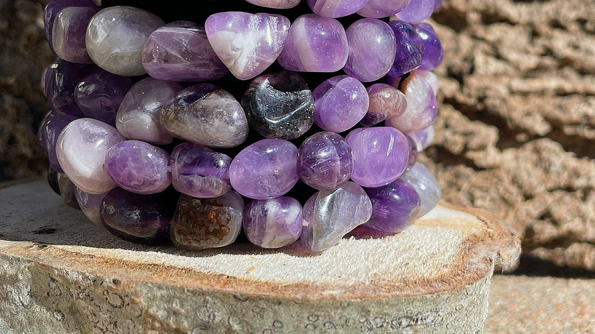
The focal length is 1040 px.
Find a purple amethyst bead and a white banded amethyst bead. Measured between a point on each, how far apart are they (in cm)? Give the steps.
Purple amethyst bead: pixel (246, 41), depth ≈ 17.3 cm
White banded amethyst bead: pixel (206, 117), depth ≈ 17.6 cm
Offset in the image plane ≈ 1.4 cm
Depth offset = 17.6 - 17.3 = 0.3 cm
Distance = √(offset in the image plane² + depth offset²) = √(1.4² + 0.3²) = 1.4 cm
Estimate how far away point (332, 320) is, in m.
0.167
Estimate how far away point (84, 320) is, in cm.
17.1
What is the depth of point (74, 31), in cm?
18.9
